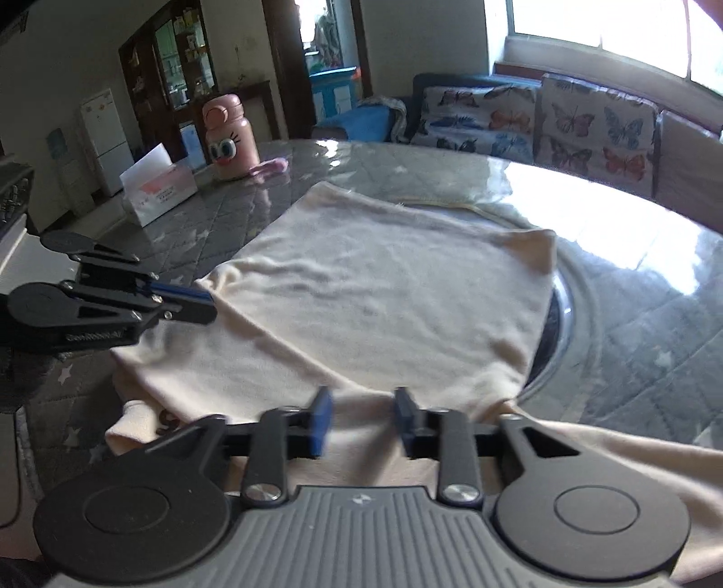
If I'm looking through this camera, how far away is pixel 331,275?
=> Approximately 290mm.
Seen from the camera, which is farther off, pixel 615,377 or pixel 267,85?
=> Pixel 267,85.
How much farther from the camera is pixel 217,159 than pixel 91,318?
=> Approximately 358mm.
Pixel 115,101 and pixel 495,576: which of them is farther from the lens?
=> Pixel 115,101.
